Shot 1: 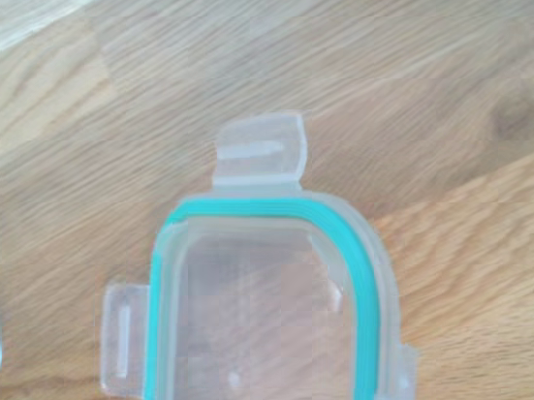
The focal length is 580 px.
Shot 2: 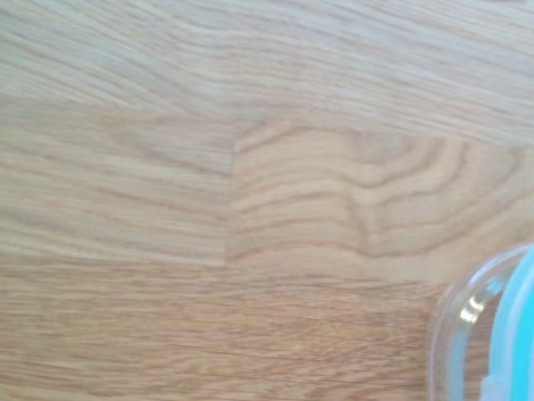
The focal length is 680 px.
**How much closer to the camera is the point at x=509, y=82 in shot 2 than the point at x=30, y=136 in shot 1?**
4 centimeters

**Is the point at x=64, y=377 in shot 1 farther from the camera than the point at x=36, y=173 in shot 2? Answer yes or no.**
yes

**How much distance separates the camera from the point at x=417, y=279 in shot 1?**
approximately 24 centimeters

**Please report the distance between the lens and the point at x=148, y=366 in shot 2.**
approximately 23 centimeters

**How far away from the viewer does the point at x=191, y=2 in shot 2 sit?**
approximately 23 centimeters

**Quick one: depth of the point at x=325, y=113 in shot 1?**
approximately 25 centimeters

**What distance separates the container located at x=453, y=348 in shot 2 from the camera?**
approximately 23 centimeters

